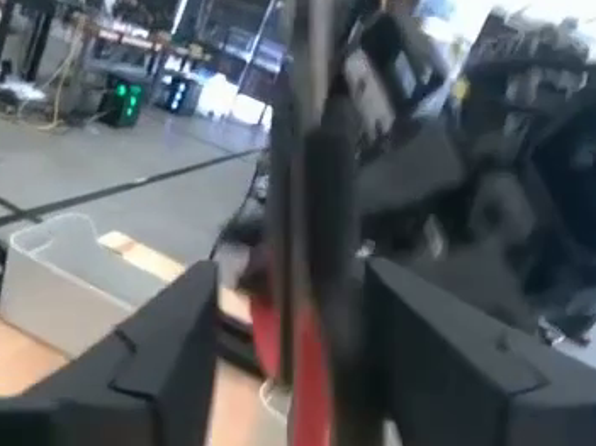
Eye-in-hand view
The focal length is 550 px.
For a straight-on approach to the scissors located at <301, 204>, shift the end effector 0.0 centimetres to the right and 2.0 centimetres up.
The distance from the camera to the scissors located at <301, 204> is 9.7 centimetres.
